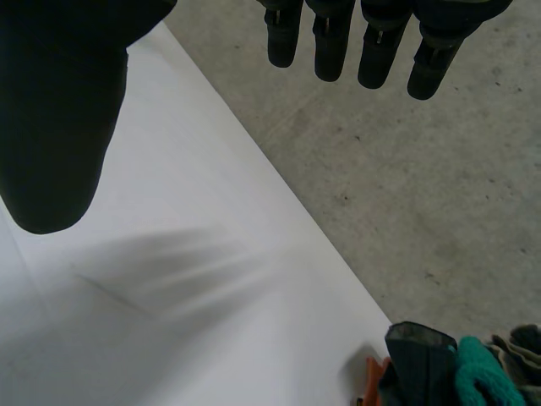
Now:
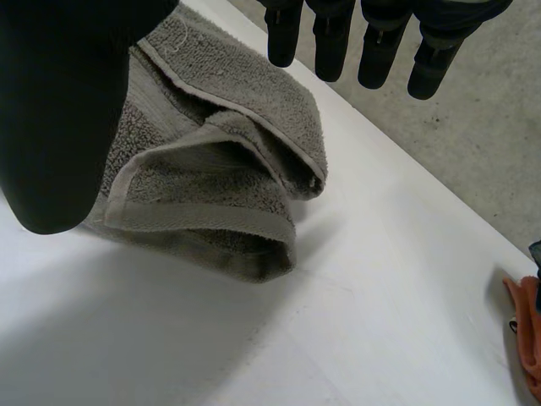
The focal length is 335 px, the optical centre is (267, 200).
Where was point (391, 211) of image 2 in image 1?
[271, 269]
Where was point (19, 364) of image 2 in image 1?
out of view
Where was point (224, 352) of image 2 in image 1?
out of view
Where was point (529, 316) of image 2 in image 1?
[375, 394]
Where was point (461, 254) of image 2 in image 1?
[332, 324]
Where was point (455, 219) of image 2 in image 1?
[341, 291]
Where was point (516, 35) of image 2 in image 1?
[414, 141]
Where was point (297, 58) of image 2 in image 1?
[234, 113]
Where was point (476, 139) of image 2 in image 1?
[375, 222]
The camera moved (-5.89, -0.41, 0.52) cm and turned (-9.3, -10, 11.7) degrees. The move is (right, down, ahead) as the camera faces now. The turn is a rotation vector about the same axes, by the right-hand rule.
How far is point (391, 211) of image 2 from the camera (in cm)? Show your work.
Match in image 1: (271, 269)
Lens distortion: small
Without the rotation = (271, 269) rotated by (9.3, 10, -11.7) degrees = (338, 207)
Shift in x = 338 - 391 = -53 px
Pixels from centre = 338 - 267 = 71 px
Depth = (focal length * move right - pixels from centre * move ahead) / shift = (335 * (-5.89) - 71 * 0.52) / (-53) = (-1973.15 - 36.92) / (-53) = -2010.07 / (-53) = 37.9 cm
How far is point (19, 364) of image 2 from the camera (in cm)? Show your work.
Match in image 1: out of view, so can't triangulate
Estimated depth: about 11.1 cm
